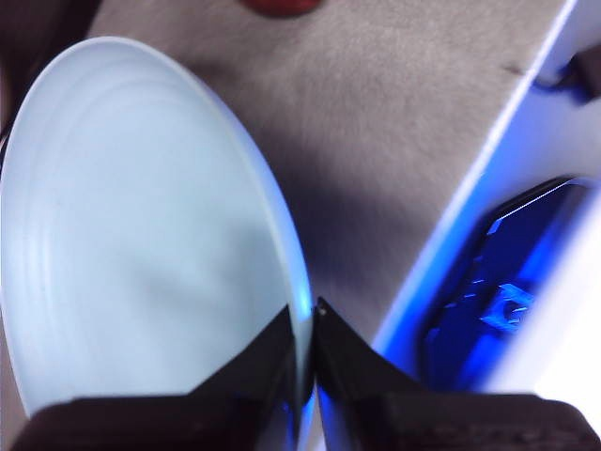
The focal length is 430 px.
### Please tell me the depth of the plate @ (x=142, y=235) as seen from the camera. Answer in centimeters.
19.7 cm

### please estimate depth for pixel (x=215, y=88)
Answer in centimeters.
24.6 cm

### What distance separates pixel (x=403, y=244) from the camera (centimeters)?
20.3 cm

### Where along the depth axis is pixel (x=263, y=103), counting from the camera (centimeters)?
23.6 cm

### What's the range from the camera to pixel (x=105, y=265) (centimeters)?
21.3 cm

